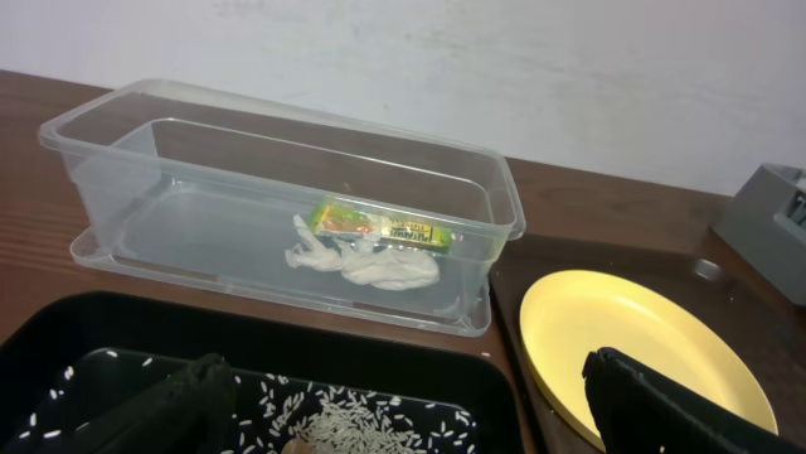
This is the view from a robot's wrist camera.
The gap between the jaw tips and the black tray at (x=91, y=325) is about 9.1 in.
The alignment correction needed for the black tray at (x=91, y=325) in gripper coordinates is 7.2 in to the left and 3.3 in down.
